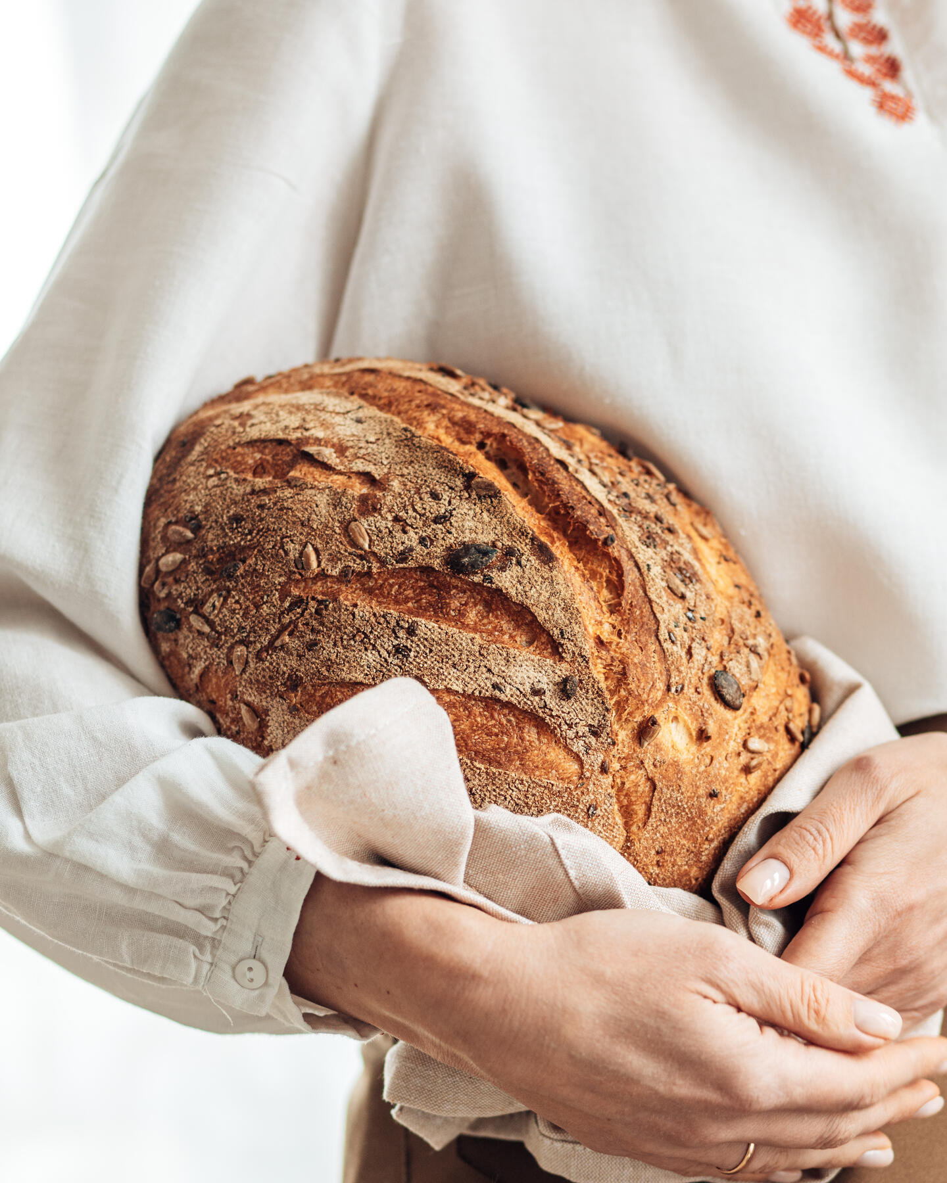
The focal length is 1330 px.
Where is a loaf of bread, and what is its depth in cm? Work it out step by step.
Position in the image: (473, 600)
Edges: (160, 458), (799, 746)
Span in the image = √((799 − 160)² + (746 − 458)²) = 701 px
Physical span ≈ 24.0 cm
Distance from the camera = focal length × physical span / span in the image = 1330 × 24.0 / 701 = 45.5 cm
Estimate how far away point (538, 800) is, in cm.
42.8
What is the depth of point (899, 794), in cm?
46.9
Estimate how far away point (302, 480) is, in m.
0.46
